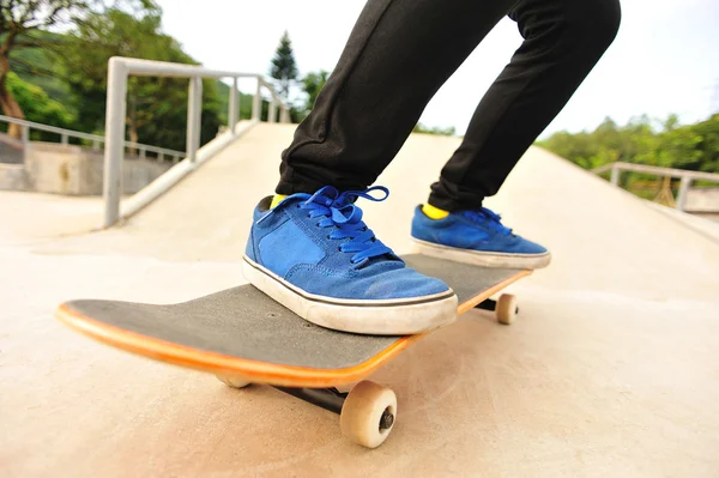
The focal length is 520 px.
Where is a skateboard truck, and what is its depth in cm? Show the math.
Position in the image: (349, 406)
Edges: (219, 375), (394, 421)
Apparent span = sqrt((394 - 219)**2 + (421 - 375)**2) = 181 px
True span ~ 18.1 cm
Distance from the camera = focal length * true span / apparent span = 520 * 18.1 / 181 = 52.0 cm
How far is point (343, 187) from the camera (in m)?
0.639
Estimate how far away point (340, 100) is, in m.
0.598
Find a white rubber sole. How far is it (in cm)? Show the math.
Position in the image: (357, 309)
Edges: (245, 276), (453, 321)
Apparent span = sqrt((453 - 245)**2 + (321 - 276)**2) = 213 px
True span ~ 22.1 cm
Distance from the camera = focal length * true span / apparent span = 520 * 22.1 / 213 = 54.0 cm
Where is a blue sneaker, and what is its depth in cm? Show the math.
Position in the image: (340, 267)
Edges: (254, 224), (448, 322)
Apparent span = sqrt((448 - 254)**2 + (322 - 224)**2) = 217 px
True span ~ 24.4 cm
Distance from the camera = focal length * true span / apparent span = 520 * 24.4 / 217 = 58.5 cm
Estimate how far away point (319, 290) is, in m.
0.559
